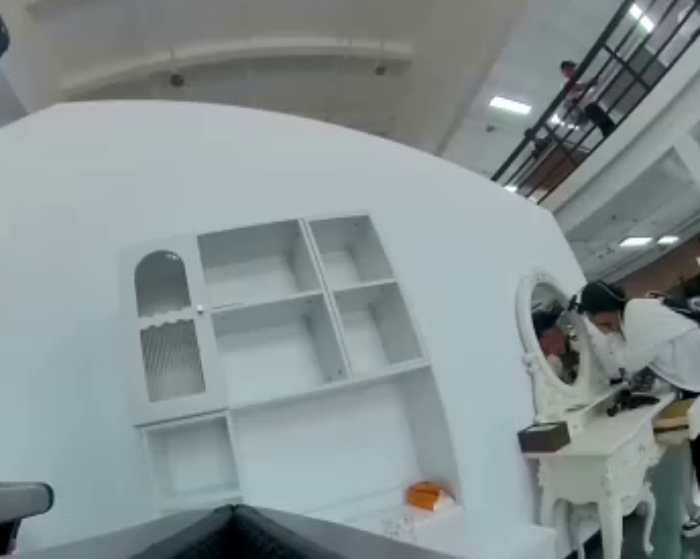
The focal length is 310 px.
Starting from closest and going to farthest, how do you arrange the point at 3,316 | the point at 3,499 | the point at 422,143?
the point at 3,499, the point at 3,316, the point at 422,143

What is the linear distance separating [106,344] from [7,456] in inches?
25.99

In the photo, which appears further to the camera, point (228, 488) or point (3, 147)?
point (3, 147)

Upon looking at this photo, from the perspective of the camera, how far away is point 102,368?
2.880 feet

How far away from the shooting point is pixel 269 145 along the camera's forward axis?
170.9 cm

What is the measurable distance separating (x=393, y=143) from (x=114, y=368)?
1980mm

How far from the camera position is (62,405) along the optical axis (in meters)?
0.75

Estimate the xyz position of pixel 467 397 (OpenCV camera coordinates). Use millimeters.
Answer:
(537, 485, 1335)

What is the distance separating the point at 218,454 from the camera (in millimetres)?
890

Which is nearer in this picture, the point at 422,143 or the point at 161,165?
the point at 161,165

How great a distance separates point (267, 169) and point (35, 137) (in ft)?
5.42

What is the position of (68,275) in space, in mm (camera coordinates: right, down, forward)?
(-1208, -97, 1008)

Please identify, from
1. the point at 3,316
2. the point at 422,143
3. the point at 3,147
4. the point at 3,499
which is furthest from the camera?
the point at 422,143

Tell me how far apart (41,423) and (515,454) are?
207.0cm

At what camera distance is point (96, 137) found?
146.5 centimetres

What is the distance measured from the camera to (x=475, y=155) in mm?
5142

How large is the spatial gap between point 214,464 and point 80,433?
548mm

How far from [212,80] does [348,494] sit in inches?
157.39

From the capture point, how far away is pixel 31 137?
1375 millimetres

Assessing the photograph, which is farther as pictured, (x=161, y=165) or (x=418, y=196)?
(x=418, y=196)

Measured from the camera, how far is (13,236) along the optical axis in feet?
3.30

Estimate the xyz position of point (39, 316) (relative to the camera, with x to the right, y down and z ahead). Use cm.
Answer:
(-129.0, 7.3, 87.8)

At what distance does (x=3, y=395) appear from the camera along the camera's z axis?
0.66 m
